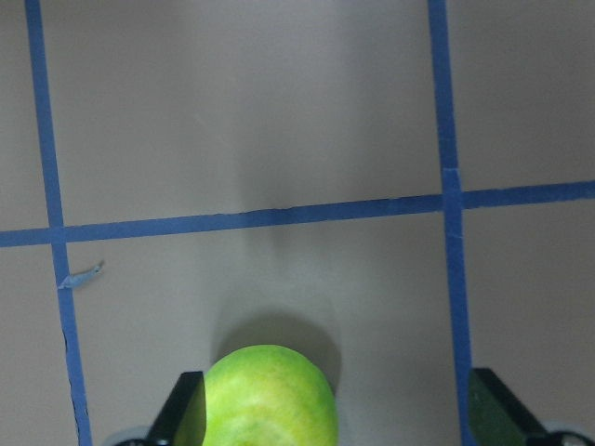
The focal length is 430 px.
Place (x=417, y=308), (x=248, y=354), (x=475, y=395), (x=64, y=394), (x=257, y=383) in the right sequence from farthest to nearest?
(x=64, y=394) → (x=417, y=308) → (x=248, y=354) → (x=257, y=383) → (x=475, y=395)

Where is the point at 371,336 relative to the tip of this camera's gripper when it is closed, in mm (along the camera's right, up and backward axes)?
(29, -8, -92)

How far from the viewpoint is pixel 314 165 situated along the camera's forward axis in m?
0.247

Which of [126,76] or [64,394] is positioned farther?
[64,394]

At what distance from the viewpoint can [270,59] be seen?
24.5 cm

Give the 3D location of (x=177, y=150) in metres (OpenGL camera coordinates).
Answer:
(-0.072, 0.044, -0.254)

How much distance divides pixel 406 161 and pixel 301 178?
0.197 ft

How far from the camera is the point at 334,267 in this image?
25.1 centimetres

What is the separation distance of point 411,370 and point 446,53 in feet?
0.590

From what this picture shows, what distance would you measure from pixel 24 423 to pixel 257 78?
26.6 centimetres

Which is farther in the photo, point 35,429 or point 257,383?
point 35,429

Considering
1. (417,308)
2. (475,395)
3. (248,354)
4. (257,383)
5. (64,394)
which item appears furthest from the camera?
(64,394)

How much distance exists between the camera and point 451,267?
0.244 m

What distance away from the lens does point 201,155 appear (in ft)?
0.831

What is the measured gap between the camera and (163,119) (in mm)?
253

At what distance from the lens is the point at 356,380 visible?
25.6 centimetres

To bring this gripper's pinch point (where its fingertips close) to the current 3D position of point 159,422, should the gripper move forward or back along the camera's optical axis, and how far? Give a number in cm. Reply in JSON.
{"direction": "back", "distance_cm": 4.6}

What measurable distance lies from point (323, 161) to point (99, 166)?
0.135m

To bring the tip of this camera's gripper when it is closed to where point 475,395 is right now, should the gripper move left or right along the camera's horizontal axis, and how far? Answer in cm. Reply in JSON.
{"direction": "right", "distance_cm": 4.4}

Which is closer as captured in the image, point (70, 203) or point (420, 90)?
point (420, 90)

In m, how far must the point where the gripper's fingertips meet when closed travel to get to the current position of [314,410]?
0.055

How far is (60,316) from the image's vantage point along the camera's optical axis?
27.0 centimetres

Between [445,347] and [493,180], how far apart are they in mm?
99

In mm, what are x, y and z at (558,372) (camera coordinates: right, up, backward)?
(146, -84, -244)

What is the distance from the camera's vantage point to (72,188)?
10.31 inches

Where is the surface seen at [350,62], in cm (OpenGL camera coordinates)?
(2.8, 9.0, -24.1)

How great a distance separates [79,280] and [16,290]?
44 mm
